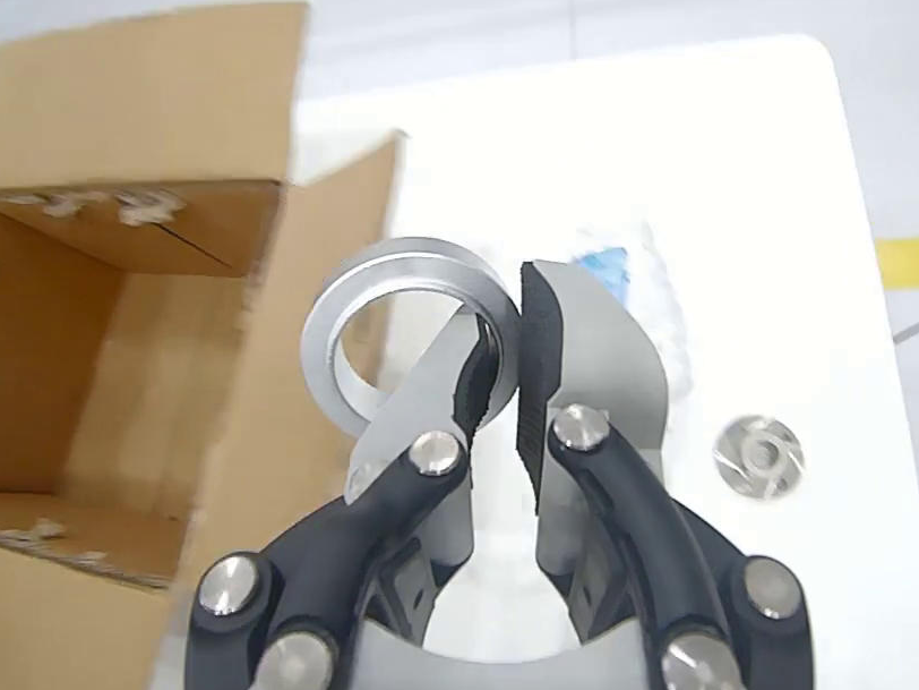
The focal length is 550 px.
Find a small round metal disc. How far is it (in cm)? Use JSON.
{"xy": [757, 458], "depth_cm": 37.3}
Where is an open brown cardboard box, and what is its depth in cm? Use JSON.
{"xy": [19, 358], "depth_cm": 45.1}
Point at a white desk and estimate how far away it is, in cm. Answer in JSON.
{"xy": [779, 155], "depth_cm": 43.9}
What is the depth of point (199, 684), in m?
0.06
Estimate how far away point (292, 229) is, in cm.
31.1
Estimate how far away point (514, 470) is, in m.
0.41
